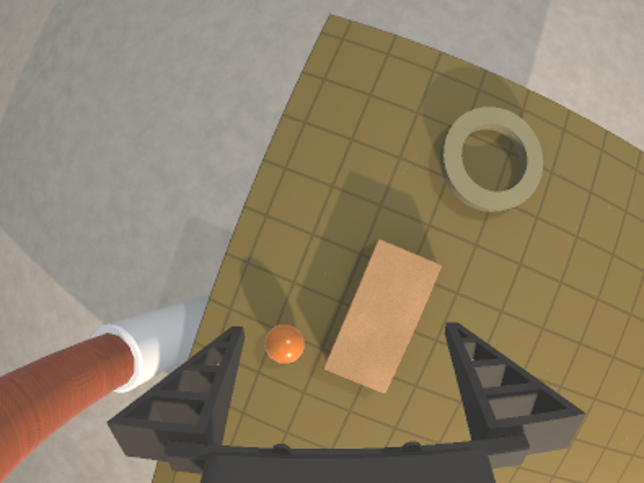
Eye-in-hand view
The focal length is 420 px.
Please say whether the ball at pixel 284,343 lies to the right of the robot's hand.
no
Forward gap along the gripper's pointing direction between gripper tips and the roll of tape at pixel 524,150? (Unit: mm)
300 millimeters
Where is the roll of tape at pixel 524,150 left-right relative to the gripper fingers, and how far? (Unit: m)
right 0.204 meters
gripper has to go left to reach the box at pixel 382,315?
no
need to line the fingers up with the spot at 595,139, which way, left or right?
right
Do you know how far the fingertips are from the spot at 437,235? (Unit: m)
0.314 meters
